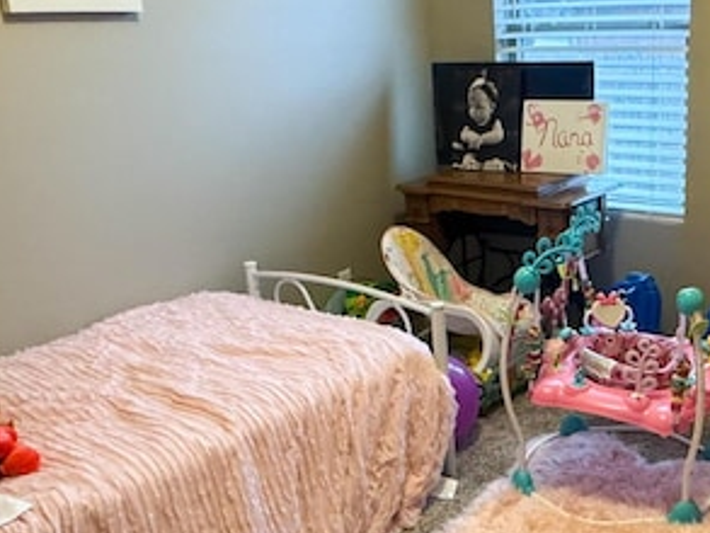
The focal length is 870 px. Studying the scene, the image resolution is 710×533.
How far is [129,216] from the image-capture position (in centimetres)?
296

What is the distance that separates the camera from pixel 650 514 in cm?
236

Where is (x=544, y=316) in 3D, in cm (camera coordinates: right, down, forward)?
(59, 16, 267)

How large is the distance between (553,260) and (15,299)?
5.14 feet

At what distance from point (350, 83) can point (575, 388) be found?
1.69 m

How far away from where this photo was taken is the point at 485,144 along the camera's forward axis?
3620mm

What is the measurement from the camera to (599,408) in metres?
2.38

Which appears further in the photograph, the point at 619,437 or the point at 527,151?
the point at 527,151

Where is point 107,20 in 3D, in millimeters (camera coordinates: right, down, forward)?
(-707, -725, 2842)

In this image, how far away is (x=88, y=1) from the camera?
9.11 feet

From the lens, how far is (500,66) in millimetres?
3536

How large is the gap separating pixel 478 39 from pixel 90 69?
1667 millimetres

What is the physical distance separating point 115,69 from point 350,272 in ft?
4.04

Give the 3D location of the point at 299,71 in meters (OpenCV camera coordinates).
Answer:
(-0.18, -0.72, 3.39)

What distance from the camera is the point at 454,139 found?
3.73 metres

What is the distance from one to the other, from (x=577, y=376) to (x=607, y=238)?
4.08 feet

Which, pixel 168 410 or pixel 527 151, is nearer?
pixel 168 410

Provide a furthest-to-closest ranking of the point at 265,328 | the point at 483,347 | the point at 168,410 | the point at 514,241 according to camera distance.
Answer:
the point at 514,241, the point at 483,347, the point at 265,328, the point at 168,410

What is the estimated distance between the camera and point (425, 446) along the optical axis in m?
2.55

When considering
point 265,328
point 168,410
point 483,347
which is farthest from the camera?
point 483,347

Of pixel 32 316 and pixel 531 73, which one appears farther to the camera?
pixel 531 73

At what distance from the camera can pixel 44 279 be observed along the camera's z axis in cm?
280

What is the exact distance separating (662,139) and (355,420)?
1885mm
